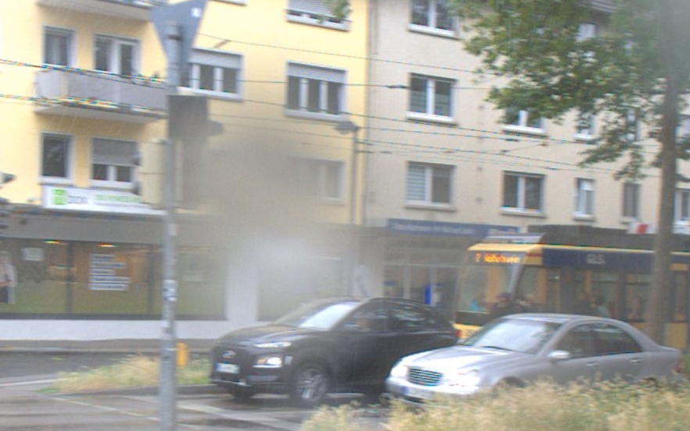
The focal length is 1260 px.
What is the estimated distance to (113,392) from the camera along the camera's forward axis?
1843 centimetres

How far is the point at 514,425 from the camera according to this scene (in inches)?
503

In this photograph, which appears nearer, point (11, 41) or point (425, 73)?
point (11, 41)

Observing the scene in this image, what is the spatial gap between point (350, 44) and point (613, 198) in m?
13.3

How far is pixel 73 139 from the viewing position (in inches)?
1346

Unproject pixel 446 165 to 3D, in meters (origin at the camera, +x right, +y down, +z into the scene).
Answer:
(3.40, -1.59, 43.25)

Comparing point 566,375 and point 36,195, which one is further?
point 36,195

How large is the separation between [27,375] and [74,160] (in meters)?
13.5

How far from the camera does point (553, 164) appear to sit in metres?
46.4

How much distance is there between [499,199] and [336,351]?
27163 millimetres

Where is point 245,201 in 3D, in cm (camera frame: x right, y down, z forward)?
(-298, -41, 3770)

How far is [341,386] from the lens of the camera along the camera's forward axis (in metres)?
18.0

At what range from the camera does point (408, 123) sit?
138 feet

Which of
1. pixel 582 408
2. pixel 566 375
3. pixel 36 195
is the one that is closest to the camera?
pixel 582 408

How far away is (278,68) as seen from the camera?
3864 cm

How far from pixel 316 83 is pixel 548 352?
2774cm

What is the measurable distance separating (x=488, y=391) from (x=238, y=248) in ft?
77.7

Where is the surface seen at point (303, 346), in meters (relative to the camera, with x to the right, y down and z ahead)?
(-0.58, 1.75, 17.65)

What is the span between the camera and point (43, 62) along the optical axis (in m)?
33.6

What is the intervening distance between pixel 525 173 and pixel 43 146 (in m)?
17.4

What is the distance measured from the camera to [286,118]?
127ft

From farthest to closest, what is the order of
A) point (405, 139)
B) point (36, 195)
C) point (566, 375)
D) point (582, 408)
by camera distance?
1. point (405, 139)
2. point (36, 195)
3. point (566, 375)
4. point (582, 408)

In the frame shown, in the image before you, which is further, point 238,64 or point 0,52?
point 238,64
